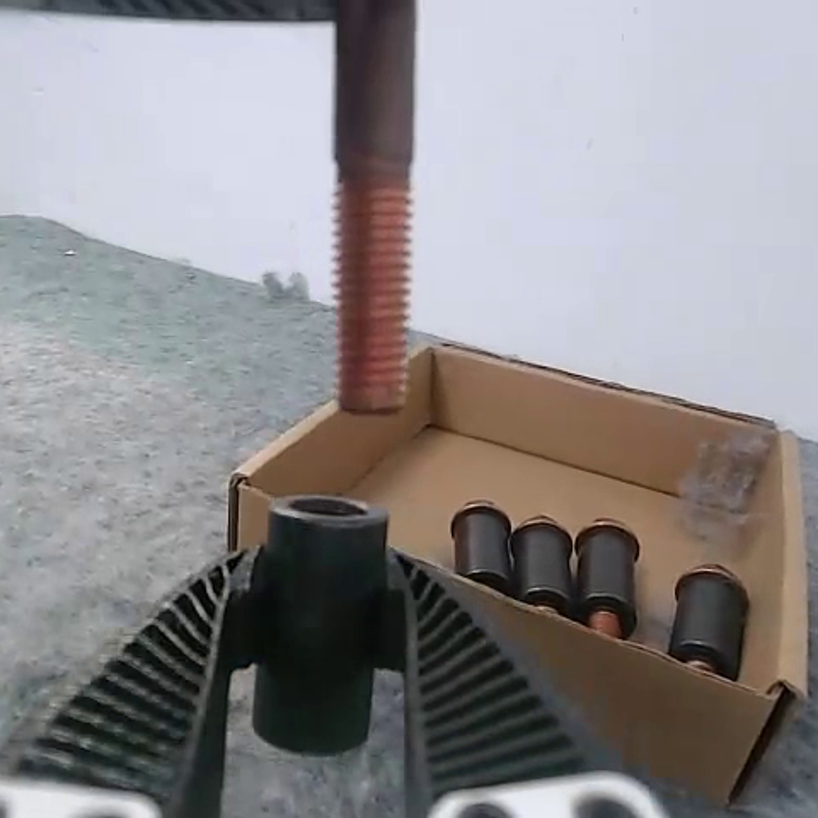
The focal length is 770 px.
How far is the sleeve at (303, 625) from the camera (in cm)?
11.8
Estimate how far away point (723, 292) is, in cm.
41.4
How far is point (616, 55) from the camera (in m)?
0.403
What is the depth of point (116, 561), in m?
0.267
